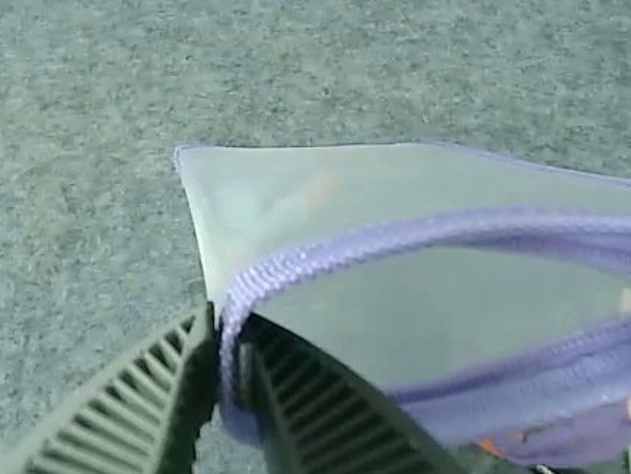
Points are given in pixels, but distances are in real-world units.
how far point (60, 272) from point (349, 95)
=> approx. 16.3 cm
I want to know how far point (349, 95) is from the camera.
=> approx. 33.2 cm
Point (383, 117) closer than 50 cm to the lens? (yes/no)
=> yes
Let me know the depth of point (91, 145).
=> approx. 31.0 cm
What's the depth to point (98, 353)?
=> approx. 27.4 cm
How far does the camera sit from point (531, 34)?
=> approx. 35.5 cm
Depth estimate for point (60, 272), please.
=> approx. 28.6 cm
